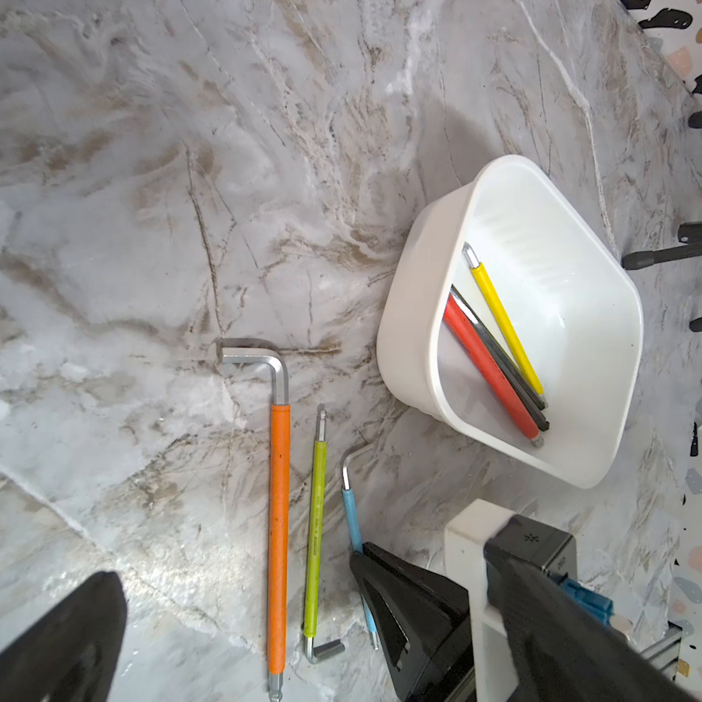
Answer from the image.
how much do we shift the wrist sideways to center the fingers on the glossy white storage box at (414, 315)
58 millimetres right, more or less.

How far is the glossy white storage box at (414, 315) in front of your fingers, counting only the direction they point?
Approximately 152 millimetres.

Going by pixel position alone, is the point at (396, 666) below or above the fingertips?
In the shot, the point at (396, 666) is below the fingertips.

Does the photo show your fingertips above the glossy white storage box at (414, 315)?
No.

